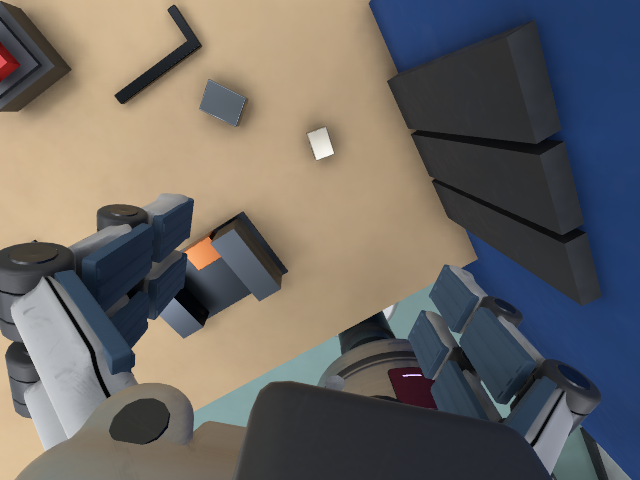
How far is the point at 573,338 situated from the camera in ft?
1.313

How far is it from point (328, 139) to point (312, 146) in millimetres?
27

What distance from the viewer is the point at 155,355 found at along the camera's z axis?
619mm

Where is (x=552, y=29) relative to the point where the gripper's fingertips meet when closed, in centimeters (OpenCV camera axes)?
(15.2, -15.1, 4.3)

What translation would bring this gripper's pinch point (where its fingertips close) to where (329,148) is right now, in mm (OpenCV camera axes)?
(19, -159, 317)

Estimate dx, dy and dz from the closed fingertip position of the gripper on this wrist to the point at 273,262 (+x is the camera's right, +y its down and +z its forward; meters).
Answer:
(-0.081, 0.024, 0.402)

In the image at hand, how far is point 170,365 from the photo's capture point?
63.2 cm

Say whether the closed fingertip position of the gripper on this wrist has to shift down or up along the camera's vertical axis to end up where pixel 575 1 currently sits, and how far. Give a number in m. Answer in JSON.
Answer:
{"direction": "up", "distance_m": 0.152}

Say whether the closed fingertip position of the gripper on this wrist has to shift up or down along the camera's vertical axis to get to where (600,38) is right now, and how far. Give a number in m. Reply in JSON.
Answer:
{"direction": "up", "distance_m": 0.130}

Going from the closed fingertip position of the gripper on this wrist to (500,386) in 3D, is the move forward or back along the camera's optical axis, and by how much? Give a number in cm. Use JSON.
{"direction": "back", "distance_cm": 5.1}

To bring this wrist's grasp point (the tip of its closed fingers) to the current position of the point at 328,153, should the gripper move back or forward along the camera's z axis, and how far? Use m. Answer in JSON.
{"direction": "forward", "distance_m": 0.319}

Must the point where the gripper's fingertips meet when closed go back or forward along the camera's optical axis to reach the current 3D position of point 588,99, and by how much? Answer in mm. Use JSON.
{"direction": "forward", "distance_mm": 46}

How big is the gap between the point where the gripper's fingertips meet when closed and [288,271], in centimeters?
42.7

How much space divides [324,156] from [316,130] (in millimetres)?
40

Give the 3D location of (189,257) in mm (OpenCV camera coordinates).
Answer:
(-219, 29, 505)

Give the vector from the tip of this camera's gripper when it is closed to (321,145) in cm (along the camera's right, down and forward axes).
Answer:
(0.6, -16.3, 31.4)

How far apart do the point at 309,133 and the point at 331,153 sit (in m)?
0.045

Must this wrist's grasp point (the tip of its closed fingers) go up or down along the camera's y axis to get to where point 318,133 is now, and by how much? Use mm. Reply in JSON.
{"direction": "up", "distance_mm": 179}

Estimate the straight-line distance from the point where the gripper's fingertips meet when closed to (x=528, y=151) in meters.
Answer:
0.222

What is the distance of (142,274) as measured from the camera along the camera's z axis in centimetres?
10.2
